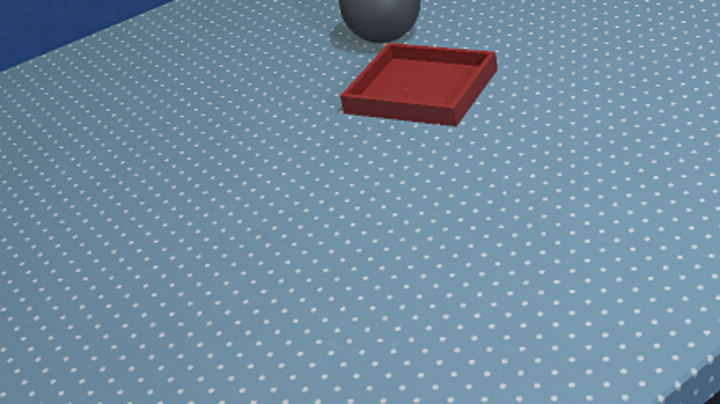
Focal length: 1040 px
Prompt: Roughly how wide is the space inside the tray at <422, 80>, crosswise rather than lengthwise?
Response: 7 cm.

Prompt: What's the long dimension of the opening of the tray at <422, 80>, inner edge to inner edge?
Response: 8 cm.

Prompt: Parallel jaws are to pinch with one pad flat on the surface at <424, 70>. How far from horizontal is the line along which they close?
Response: 90 degrees.

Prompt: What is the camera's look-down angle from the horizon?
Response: 35 degrees.

